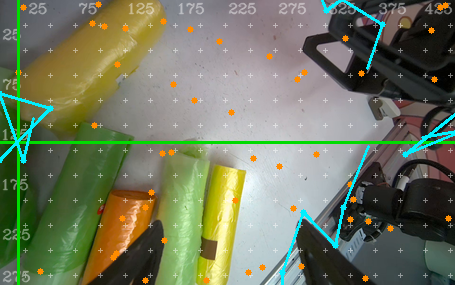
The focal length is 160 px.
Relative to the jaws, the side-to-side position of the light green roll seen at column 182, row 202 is 5 cm left.
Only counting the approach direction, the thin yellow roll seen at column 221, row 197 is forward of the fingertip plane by 8 cm.
